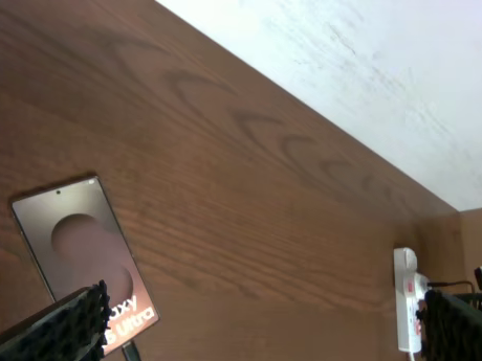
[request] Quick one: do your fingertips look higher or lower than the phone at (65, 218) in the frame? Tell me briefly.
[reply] In the frame, the fingertips appear lower than the phone at (65, 218).
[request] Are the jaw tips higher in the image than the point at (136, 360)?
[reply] Yes.
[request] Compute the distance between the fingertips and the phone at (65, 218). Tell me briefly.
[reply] My estimate: 29.3 cm.
